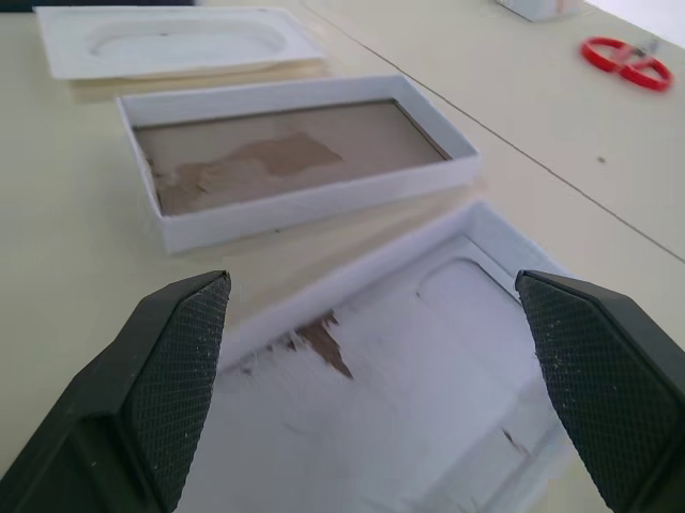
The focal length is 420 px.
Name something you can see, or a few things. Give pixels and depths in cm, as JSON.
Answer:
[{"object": "lid", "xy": [429, 363], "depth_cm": 19.2}, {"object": "box", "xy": [290, 151], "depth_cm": 26.0}]

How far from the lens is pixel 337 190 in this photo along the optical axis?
22.4cm

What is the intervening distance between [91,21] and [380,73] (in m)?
0.223

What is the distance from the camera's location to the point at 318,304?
193 millimetres

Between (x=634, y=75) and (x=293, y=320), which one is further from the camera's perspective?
(x=634, y=75)

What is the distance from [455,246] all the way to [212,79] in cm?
21.0

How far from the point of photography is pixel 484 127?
0.343m

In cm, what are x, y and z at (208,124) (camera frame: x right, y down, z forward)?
(-8.1, -8.2, 26.5)

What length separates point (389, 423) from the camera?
17.1 cm

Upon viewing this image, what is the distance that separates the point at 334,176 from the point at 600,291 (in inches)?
7.34

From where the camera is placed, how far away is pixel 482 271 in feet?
0.762

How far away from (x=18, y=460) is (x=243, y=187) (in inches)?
7.44

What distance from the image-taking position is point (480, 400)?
18.5cm

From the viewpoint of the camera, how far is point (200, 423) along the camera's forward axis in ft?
0.267

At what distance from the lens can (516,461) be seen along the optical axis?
0.169m

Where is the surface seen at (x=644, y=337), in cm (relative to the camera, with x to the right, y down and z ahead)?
(4.8, 1.3, 6.6)

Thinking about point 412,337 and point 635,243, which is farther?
point 635,243

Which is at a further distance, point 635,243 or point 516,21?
point 516,21
